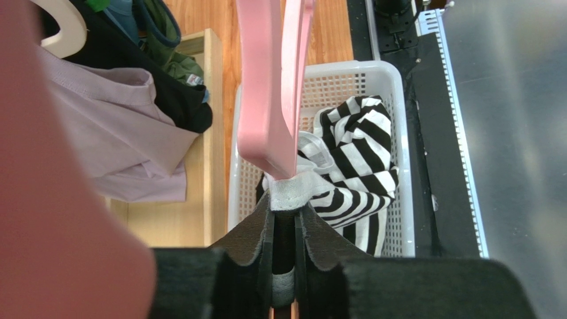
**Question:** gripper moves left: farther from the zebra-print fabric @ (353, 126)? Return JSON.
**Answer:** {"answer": true}

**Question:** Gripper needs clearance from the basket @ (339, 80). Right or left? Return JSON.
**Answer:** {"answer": "left"}

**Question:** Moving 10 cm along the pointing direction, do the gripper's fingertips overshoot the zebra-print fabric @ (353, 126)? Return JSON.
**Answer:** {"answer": false}

